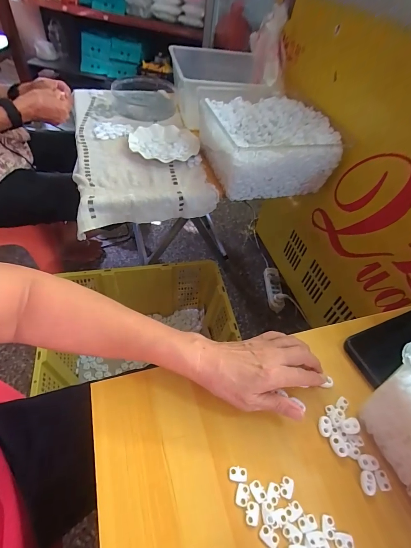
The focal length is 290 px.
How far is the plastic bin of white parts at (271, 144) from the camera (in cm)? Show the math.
Opposite edges: (200, 144), (343, 144)
True size ≈ 36.3 cm
Size in pixels = 343 - 200 = 143 px
Depth = focal length * true size / size in pixels = 290 * 36.3 / 143 = 73.6 cm
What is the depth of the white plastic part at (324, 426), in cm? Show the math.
Opposite edges: (322, 415), (327, 437)
True size ≈ 2.7 cm
Size in pixels = sqrt((327 - 322)^2 + (437 - 415)^2) = 23 px
Depth = focal length * true size / size in pixels = 290 * 2.7 / 23 = 34.0 cm
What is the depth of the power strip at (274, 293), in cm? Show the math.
Opposite edges: (269, 267), (278, 313)
True size ≈ 18.6 cm
Size in pixels = sqrt((278 - 269)^2 + (313 - 267)^2) = 47 px
Depth = focal length * true size / size in pixels = 290 * 18.6 / 47 = 114.8 cm
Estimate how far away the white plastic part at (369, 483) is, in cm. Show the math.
Opposite edges: (365, 470), (371, 496)
True size ≈ 2.9 cm
Size in pixels = sqrt((371 - 365)^2 + (496 - 470)^2) = 27 px
Depth = focal length * true size / size in pixels = 290 * 2.9 / 27 = 31.1 cm
